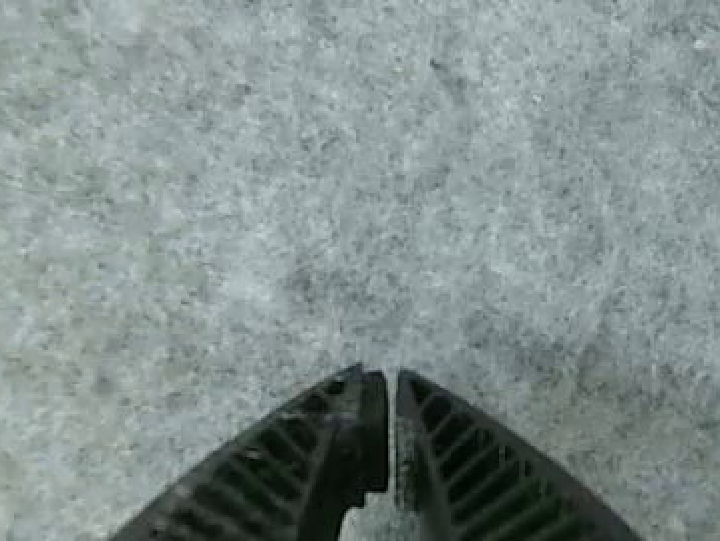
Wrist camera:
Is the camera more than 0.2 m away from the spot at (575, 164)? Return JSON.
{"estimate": false}
